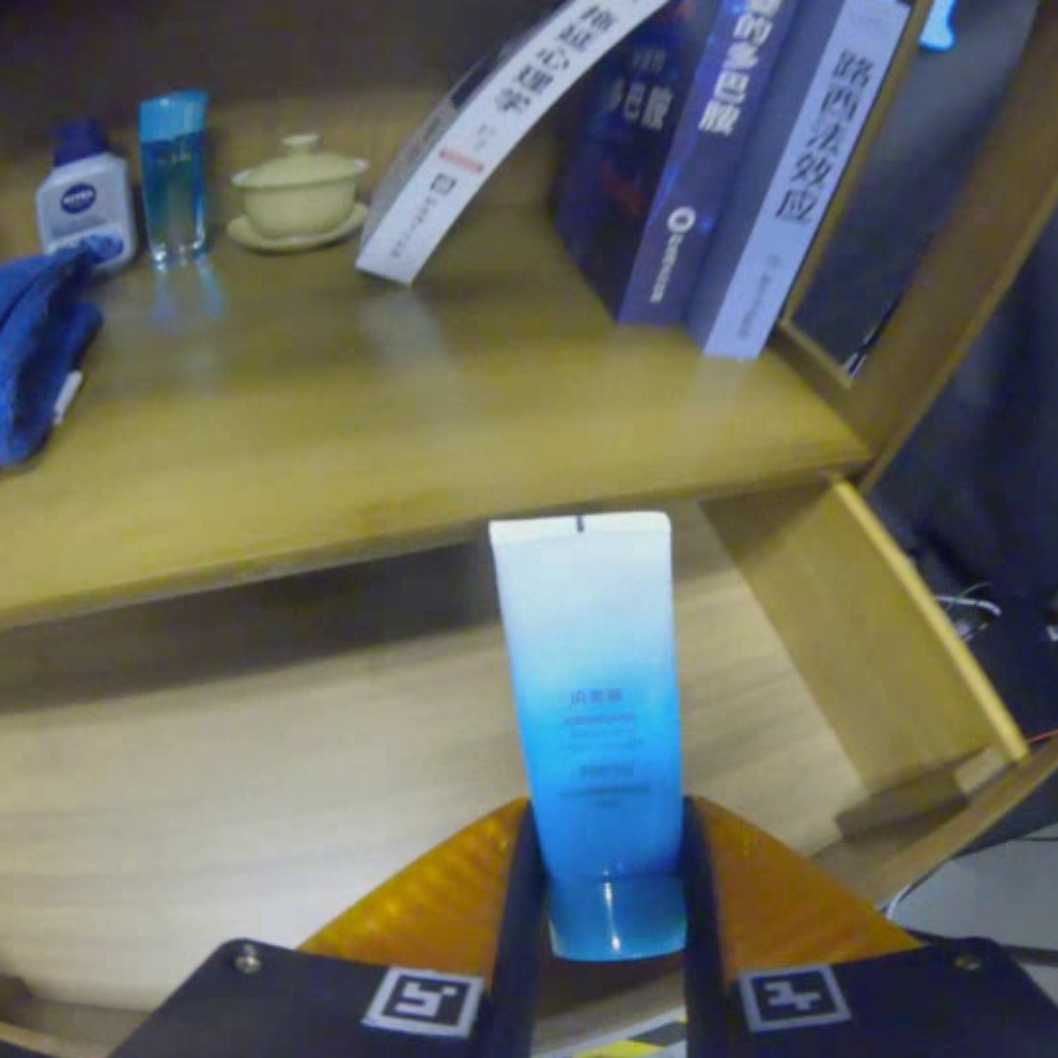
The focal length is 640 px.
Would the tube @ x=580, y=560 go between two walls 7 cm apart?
Yes.

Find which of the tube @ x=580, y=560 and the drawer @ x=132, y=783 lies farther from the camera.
Farther: the drawer

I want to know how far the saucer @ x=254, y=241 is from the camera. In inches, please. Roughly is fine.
Its depth is about 11 in.

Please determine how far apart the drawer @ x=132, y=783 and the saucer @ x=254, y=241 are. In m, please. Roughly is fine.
I get 0.35 m.

